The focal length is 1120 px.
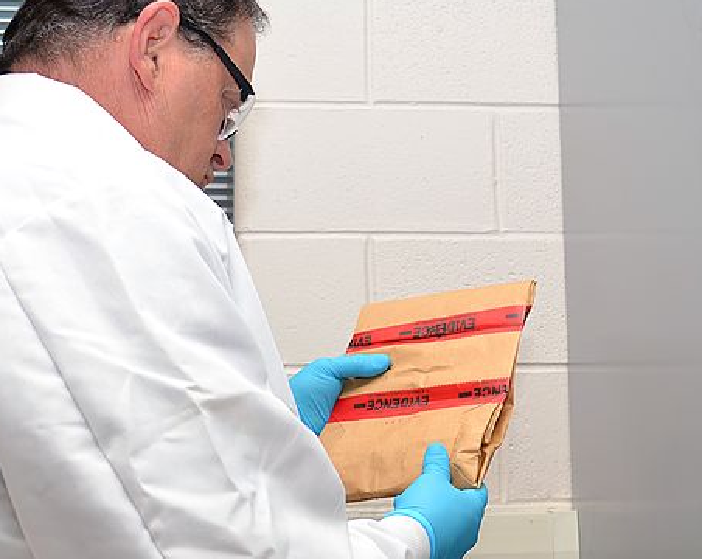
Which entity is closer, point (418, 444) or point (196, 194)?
point (196, 194)

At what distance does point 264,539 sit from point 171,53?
1.54 feet

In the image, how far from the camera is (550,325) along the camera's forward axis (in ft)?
6.12

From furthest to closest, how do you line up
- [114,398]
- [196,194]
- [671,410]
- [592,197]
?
1. [592,197]
2. [671,410]
3. [196,194]
4. [114,398]

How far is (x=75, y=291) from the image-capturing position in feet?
2.45

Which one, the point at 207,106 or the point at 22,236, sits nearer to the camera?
the point at 22,236

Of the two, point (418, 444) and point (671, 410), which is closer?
point (418, 444)

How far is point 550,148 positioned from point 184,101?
1.03m

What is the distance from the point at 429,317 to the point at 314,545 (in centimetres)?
49

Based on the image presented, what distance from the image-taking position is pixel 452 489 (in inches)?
42.4

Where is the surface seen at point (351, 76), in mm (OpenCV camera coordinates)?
(1, -337, 1884)

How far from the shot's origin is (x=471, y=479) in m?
1.09

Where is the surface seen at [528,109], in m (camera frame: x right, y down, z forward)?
(0.30, -0.28, 1.92)

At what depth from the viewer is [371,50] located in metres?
1.90

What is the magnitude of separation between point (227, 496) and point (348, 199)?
3.79 ft

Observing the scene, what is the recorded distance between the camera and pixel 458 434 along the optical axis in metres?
1.10

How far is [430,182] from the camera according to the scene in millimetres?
1871

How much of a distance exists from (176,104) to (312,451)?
1.21ft

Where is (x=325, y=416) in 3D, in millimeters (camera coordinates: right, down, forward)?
(-30, 158, 1290)

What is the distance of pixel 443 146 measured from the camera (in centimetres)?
188

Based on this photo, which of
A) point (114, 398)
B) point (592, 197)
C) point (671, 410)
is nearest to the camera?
point (114, 398)

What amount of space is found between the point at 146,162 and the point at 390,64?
43.9 inches

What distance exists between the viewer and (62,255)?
0.76 meters
